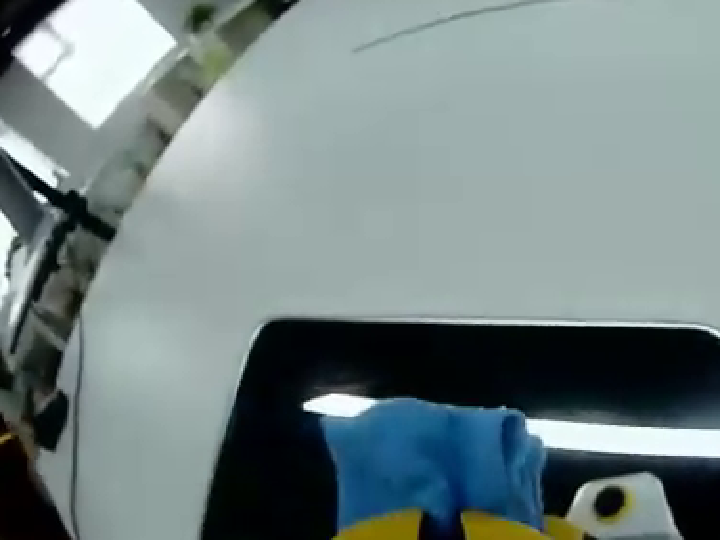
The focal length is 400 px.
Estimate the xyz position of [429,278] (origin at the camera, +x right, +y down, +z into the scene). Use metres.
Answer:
(0.032, 0.004, 0.182)

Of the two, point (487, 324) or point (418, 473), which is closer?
point (418, 473)

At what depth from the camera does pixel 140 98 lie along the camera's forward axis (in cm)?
405.6

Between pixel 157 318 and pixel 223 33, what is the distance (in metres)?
3.86

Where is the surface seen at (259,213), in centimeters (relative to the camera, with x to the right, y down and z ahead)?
(-7.9, -4.5, 31.0)

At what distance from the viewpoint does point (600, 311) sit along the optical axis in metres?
0.13

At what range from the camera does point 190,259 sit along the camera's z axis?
0.35m

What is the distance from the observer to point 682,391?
0.09 meters

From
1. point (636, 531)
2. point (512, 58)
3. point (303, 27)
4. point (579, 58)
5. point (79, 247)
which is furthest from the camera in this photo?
point (79, 247)

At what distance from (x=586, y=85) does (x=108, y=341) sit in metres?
0.50

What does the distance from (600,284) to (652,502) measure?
3.28 inches

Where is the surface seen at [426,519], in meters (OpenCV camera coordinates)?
(0.016, 0.065, 0.091)

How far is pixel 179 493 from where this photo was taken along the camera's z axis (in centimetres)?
20.8

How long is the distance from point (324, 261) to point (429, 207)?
0.219ft

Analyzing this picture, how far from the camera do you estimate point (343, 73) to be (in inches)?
15.21

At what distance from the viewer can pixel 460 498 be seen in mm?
96

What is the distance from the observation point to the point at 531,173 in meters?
0.18

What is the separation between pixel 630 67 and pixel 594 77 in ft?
0.09

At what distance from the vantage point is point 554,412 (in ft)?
0.38

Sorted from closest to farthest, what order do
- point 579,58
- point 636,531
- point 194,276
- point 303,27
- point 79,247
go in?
1. point 636,531
2. point 579,58
3. point 194,276
4. point 303,27
5. point 79,247

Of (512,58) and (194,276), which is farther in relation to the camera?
(194,276)

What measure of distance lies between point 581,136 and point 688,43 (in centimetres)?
13.4

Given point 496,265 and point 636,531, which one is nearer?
point 636,531
